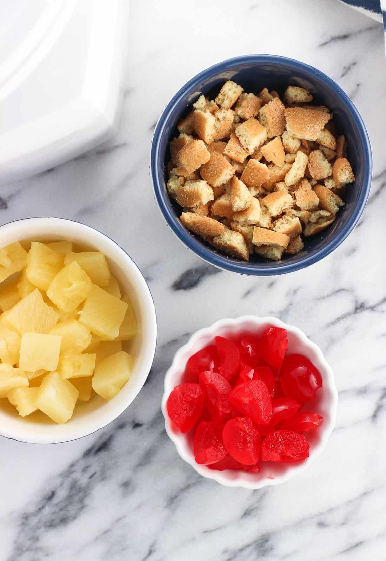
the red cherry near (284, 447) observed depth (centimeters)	41.4
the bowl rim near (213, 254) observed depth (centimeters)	40.4
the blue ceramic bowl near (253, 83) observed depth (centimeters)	42.9
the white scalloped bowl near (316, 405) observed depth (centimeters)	43.5
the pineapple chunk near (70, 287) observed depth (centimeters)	39.4
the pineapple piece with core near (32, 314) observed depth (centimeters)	39.5
